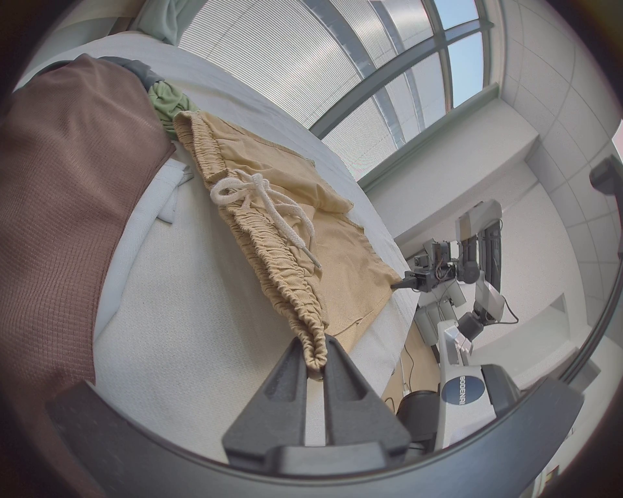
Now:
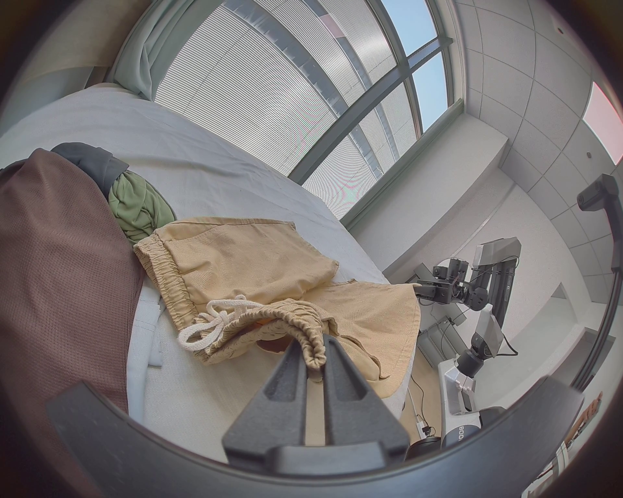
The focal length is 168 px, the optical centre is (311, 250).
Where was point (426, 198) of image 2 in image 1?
[445, 174]
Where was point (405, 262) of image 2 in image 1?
[414, 236]
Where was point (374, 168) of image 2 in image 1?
[396, 136]
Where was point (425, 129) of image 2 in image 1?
[456, 105]
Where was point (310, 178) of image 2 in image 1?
[329, 135]
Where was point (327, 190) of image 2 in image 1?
[345, 151]
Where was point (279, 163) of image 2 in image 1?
[298, 119]
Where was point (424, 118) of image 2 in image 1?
[455, 94]
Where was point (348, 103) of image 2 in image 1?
[376, 66]
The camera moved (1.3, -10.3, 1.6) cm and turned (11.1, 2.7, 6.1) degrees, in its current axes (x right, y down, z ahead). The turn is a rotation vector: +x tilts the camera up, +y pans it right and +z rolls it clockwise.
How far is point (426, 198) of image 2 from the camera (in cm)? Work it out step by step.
Match in image 1: (445, 174)
Lens distortion: too large to triangulate
Depth: about 180.7 cm
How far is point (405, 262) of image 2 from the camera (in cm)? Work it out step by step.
Match in image 1: (414, 236)
Lens distortion: too large to triangulate
Depth: about 242.4 cm
